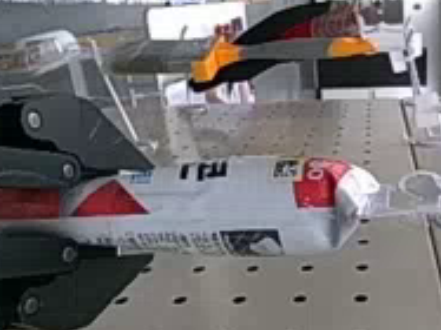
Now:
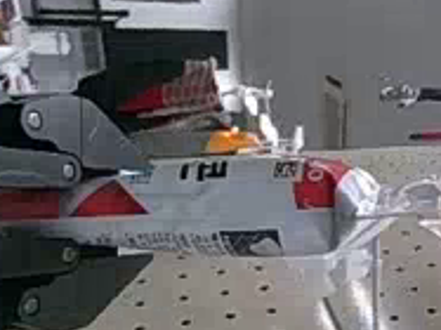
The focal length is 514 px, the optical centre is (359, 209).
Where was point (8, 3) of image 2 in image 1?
[237, 21]
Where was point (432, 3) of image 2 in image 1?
out of view
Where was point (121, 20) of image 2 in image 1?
hidden
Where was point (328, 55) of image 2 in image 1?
out of view
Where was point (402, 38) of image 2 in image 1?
out of view
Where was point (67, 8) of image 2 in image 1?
hidden
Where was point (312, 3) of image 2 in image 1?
out of view
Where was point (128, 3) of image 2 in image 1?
hidden
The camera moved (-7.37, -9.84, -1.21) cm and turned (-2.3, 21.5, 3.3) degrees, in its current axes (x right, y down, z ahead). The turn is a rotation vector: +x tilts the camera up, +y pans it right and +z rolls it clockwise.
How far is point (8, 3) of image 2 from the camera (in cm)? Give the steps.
Match in image 1: (237, 21)
Lens distortion: too large to triangulate
Estimated depth: about 203.3 cm
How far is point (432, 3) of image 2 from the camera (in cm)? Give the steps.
Match in image 1: out of view, so can't triangulate
Estimated depth: about 261.2 cm
